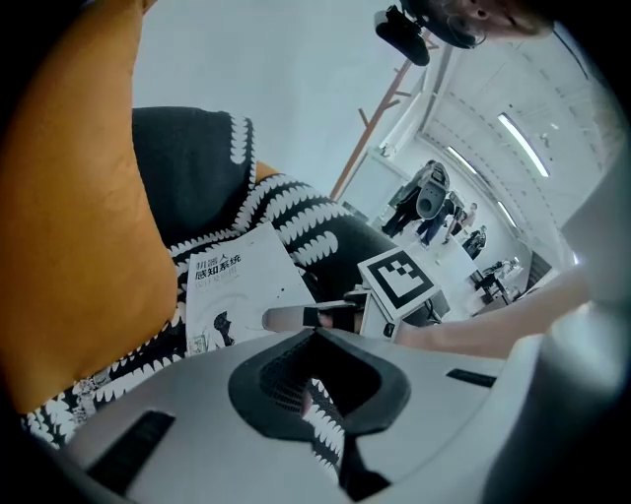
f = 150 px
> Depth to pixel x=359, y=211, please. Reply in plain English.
Looking through the camera, pixel x=359, y=211 is about 163.6 centimetres away.
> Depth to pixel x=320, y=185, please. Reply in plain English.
Looking through the camera, pixel x=320, y=185 is about 102.9 centimetres away.
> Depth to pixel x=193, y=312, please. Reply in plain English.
Looking through the camera, pixel x=193, y=312 is about 18.0 centimetres away.
